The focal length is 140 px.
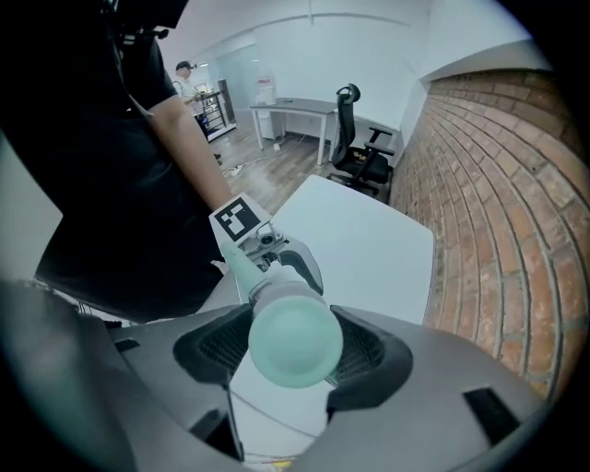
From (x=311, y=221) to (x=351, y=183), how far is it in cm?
133.5

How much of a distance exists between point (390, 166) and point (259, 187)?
1.99 metres

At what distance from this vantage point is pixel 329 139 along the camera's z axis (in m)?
1.97

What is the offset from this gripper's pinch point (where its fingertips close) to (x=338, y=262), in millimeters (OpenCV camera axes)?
(148, 15, 293)

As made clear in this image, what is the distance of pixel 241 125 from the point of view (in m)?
2.66

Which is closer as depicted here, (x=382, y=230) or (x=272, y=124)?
(x=382, y=230)

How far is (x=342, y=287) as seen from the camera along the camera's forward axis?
0.36 m

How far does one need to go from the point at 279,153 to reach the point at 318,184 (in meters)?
1.92

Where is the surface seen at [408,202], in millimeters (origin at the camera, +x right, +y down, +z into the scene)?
(848, -269, 813)

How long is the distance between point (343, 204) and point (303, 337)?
20.62 inches

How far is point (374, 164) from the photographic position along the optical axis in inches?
44.18

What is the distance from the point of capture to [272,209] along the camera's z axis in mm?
1482

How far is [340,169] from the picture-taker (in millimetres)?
1225

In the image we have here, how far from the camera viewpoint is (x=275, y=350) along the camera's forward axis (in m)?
0.06

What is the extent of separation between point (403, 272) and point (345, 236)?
0.23 meters

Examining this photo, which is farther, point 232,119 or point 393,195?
point 232,119

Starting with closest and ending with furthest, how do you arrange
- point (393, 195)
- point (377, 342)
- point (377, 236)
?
point (377, 342)
point (377, 236)
point (393, 195)

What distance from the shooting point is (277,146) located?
2.12 meters

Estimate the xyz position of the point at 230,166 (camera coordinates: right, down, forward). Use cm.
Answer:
(-97.9, -116.8, 196.5)

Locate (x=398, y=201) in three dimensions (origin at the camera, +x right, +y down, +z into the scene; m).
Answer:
(0.957, -0.341, 1.040)

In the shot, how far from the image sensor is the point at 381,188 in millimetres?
1571

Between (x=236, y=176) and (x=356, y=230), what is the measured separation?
191.0 cm

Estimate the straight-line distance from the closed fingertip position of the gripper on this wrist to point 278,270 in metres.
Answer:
0.29

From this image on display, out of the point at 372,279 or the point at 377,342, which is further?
the point at 372,279

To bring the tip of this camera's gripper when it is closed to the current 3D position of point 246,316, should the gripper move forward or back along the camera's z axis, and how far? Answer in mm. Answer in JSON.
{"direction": "back", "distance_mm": 24}

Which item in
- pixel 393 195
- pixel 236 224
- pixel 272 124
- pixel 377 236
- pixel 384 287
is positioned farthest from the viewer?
pixel 272 124

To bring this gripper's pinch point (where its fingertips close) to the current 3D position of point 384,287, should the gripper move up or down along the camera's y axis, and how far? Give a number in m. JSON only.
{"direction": "down", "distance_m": 0.087}
